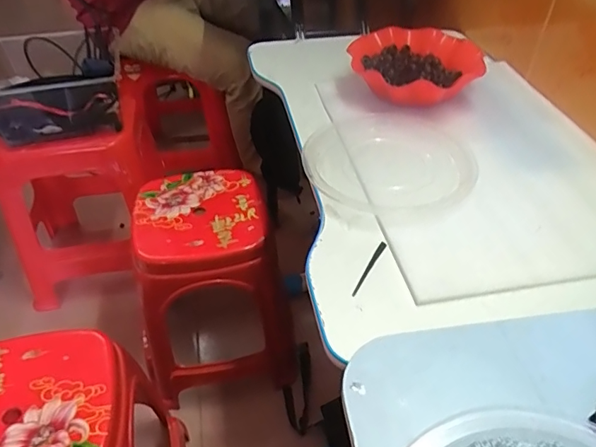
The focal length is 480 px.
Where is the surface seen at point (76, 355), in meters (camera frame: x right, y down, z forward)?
(-0.332, 0.198, 0.721)

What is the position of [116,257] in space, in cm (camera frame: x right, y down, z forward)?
(-49.0, 9.2, 129.8)

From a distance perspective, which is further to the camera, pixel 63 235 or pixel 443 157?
pixel 63 235

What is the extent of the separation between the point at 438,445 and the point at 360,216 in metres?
0.324

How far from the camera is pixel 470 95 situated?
2.551 ft

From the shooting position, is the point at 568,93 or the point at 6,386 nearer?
the point at 6,386

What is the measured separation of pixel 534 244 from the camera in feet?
1.873

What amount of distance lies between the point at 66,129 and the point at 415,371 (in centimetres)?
99.8

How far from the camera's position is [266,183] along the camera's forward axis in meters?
1.495

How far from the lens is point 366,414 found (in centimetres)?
36.3

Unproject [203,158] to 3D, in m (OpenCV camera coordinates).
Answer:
(-0.320, -0.223, 1.638)

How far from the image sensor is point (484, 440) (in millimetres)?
339

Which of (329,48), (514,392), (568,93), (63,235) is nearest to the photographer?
(514,392)

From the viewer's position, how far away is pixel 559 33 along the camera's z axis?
2.661 ft

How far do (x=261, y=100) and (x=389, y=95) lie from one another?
635 millimetres

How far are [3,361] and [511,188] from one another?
2.536ft

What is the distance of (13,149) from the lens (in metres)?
1.097

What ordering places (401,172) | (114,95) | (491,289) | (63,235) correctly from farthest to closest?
(63,235) → (114,95) → (401,172) → (491,289)

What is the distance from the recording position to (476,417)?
1.122 feet

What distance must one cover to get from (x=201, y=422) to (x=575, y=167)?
2.967ft

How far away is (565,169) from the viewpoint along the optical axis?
2.241 ft

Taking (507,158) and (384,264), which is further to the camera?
(507,158)

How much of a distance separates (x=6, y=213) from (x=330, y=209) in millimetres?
971
